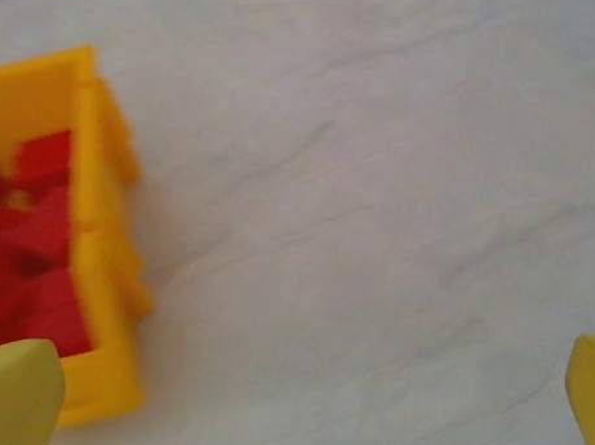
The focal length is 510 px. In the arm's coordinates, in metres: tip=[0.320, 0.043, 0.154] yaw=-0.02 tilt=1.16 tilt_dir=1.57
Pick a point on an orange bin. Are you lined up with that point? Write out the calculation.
Orange bin: pixel (109, 339)
Going straight down, the gripper lands: below the image
Offset right in the image ≈ -0.083 m
Offset up in the image ≈ 0.043 m
Image right, in the arm's axes = (cos(yaw), sin(yaw)) = (cos(-0.02), sin(-0.02)) = (1.000, -0.020)
Image up, in the arm's axes = (-sin(yaw), cos(yaw)) = (0.020, 1.000)
Move = offset right × image right + offset up × image up = -0.083 × (1.000, -0.020) + 0.043 × (0.020, 1.000) = (-0.082, 0.045) m
Goal = tip + move = (0.320, 0.043) + (-0.082, 0.045) = (0.238, 0.088) m
Length of the move = √((-0.082)² + 0.045²) = 0.094 m
Lined up (within 0.02 m)? 0.094 ≥ 0.02, so no
